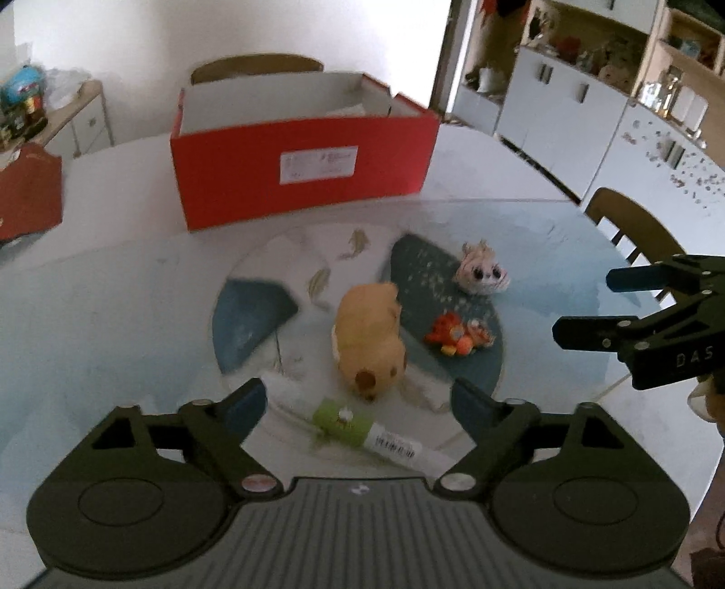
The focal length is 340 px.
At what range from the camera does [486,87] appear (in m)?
2.27

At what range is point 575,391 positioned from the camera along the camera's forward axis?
0.816ft

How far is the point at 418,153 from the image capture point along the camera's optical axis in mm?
360

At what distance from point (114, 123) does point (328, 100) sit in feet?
3.14

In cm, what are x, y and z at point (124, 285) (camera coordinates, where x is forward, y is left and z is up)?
(26.9, 21.9, 1.8)

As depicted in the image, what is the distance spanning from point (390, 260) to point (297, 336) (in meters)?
0.12

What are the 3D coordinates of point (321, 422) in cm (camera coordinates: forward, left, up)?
(20.9, 2.2, -7.5)

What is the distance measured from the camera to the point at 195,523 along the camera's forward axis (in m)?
0.04

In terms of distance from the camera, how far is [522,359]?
0.27 metres

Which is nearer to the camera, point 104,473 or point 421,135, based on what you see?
point 104,473

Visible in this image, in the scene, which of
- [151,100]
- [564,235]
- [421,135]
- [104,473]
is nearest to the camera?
[104,473]

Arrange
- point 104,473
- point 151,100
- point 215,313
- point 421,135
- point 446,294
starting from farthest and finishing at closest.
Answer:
point 151,100 > point 421,135 > point 446,294 > point 215,313 > point 104,473

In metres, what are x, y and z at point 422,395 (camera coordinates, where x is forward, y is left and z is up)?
(0.238, -0.047, -0.065)

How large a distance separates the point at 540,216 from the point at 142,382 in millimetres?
506

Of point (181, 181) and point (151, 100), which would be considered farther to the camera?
point (151, 100)

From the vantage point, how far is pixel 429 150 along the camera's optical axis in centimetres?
36.2

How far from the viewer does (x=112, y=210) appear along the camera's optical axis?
0.34 meters

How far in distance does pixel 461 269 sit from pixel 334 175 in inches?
6.45

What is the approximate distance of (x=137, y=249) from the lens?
300mm

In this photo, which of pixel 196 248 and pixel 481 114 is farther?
pixel 481 114

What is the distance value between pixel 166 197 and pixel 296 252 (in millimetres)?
202

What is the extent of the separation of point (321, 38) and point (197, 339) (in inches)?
45.35

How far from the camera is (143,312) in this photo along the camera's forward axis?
254 mm
